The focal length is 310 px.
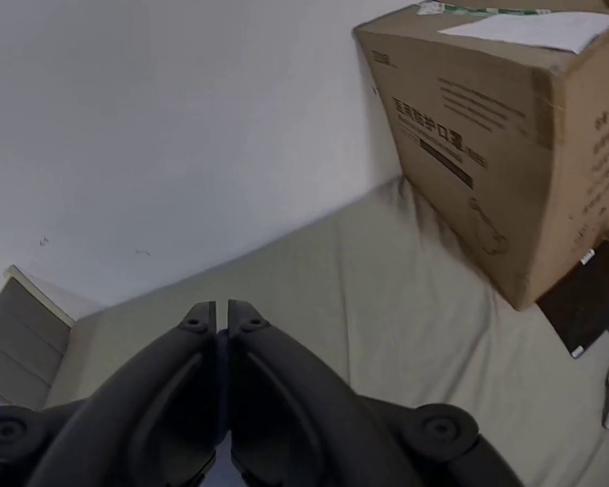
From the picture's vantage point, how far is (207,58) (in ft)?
2.12

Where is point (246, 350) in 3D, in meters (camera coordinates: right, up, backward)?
(-0.015, -0.030, -0.083)

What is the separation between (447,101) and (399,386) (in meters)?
0.56

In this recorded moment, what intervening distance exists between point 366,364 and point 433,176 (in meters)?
0.49

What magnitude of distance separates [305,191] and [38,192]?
2.951ft

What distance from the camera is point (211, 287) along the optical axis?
39.11 inches

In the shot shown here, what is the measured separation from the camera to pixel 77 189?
768 mm

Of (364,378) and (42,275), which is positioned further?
(42,275)

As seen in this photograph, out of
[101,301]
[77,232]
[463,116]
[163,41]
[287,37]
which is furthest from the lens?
[101,301]

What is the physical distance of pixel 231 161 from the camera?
846 mm

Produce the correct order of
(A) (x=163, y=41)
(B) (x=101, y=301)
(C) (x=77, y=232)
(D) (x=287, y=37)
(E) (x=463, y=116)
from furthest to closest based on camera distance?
(B) (x=101, y=301) → (C) (x=77, y=232) → (D) (x=287, y=37) → (A) (x=163, y=41) → (E) (x=463, y=116)

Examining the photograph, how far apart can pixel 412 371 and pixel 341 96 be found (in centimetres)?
71.2

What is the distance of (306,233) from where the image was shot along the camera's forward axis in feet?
3.34

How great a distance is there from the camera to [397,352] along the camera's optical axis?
64.2cm

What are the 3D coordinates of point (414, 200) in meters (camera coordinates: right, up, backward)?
(0.344, 0.118, -0.925)

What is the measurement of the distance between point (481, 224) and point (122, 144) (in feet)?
3.10

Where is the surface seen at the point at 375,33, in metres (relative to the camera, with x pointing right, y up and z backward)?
(0.204, 0.484, -0.624)

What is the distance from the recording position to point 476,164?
1.787ft

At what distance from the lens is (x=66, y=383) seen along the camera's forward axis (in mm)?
847

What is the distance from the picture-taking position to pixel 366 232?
91.8cm

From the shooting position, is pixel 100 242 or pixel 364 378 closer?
pixel 364 378

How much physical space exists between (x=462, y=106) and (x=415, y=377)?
0.52m

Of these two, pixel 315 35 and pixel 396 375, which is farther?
pixel 315 35
